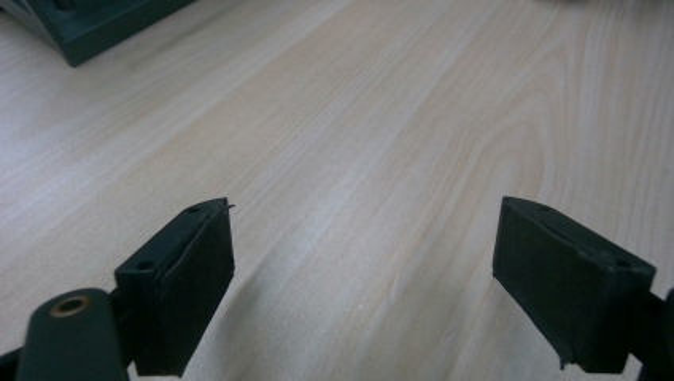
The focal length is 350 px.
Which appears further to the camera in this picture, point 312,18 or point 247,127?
point 312,18

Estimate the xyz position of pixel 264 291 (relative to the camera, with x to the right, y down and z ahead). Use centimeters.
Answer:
(-2.4, 3.3, 11.3)

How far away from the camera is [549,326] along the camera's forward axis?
3.01 inches

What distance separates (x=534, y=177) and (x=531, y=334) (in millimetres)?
67

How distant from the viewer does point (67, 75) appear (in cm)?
17.3

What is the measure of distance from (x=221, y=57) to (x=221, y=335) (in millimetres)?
144

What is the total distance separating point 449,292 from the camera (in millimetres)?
115

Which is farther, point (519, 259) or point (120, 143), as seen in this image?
point (120, 143)

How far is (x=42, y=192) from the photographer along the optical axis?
0.133m

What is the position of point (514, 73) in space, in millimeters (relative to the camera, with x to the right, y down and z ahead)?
(98, -65, 189)

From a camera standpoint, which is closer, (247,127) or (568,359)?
(568,359)

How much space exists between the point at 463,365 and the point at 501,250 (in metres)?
0.038

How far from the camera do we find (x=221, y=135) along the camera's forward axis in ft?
0.500

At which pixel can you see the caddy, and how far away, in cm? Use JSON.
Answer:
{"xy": [88, 24], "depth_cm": 17.4}

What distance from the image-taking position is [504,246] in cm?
9.2

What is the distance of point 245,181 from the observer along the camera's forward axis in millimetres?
138

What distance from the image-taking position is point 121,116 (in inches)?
6.22

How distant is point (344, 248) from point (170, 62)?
14.0 cm
